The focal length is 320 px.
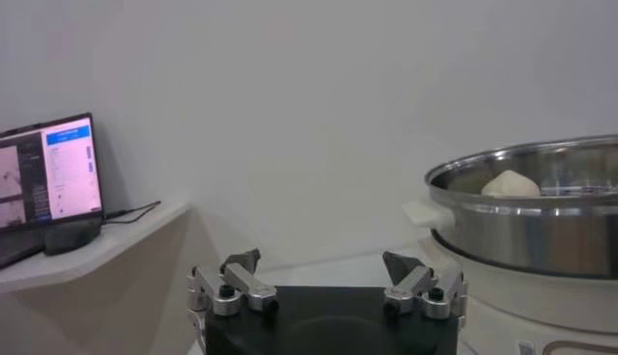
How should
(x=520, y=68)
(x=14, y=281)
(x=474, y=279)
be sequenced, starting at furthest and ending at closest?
(x=520, y=68) → (x=14, y=281) → (x=474, y=279)

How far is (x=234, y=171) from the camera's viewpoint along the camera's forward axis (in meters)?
0.738

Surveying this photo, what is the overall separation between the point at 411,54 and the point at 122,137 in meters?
0.684

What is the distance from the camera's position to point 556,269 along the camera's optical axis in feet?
0.920

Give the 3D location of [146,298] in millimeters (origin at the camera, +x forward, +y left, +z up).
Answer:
(820, 427, -311)

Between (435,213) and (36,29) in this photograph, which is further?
(36,29)

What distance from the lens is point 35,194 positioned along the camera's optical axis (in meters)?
0.739

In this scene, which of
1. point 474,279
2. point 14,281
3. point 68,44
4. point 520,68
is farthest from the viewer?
point 68,44

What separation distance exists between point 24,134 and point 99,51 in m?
0.270

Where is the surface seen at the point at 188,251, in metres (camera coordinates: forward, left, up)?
(0.786, 0.302, -0.180)

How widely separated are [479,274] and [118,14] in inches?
33.52

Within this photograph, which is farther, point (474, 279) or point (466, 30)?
point (466, 30)

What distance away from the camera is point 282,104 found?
27.51 inches

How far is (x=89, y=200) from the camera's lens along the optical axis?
71.7cm

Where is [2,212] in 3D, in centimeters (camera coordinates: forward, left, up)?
(75.3, 73.7, -8.1)

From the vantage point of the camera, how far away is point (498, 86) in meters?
0.640

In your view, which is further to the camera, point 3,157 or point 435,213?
point 3,157

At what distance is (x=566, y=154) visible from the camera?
1.509ft

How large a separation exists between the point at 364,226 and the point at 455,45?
423 mm

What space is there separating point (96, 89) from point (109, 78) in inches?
1.74

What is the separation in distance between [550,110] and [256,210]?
2.160 ft

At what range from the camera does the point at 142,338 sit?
0.841 m

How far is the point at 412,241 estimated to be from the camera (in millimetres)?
721
